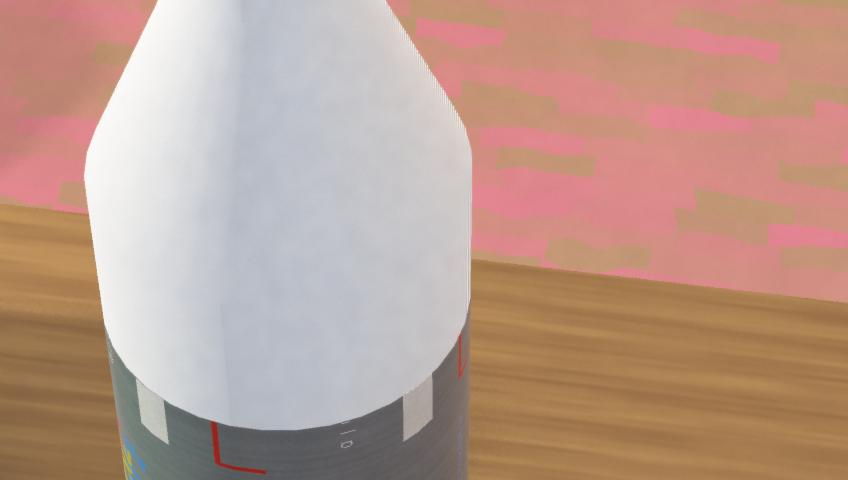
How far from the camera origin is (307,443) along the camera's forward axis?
51.0 cm

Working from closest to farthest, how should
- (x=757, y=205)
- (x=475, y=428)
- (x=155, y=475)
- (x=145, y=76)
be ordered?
(x=145, y=76), (x=155, y=475), (x=475, y=428), (x=757, y=205)

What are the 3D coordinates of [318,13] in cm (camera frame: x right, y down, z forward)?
(-1.9, -4.0, 46.1)

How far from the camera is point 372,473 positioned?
52.3 centimetres

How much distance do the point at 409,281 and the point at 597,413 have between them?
0.223 meters

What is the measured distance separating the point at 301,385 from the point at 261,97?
6.3cm

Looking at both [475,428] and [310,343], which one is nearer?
[310,343]

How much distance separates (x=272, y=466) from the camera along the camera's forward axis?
20.25 inches

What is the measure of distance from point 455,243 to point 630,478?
0.204 m

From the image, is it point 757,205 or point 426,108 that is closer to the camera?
point 426,108

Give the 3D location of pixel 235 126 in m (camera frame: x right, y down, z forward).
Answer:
(-0.034, -0.021, 0.466)

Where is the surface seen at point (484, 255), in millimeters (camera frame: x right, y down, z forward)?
(44, 11, 1873)

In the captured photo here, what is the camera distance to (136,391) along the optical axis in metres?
0.519

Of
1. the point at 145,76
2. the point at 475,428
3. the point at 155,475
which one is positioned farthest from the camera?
the point at 475,428

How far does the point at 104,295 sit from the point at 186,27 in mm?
72

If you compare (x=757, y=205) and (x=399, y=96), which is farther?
(x=757, y=205)

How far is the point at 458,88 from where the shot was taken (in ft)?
6.543

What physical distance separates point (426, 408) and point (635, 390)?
0.195 m

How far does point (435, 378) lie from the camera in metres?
0.519

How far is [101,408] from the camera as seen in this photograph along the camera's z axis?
0.705 meters

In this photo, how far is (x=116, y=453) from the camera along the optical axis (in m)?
0.694

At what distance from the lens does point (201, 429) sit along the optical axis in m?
0.511

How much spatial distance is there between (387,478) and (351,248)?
68 mm
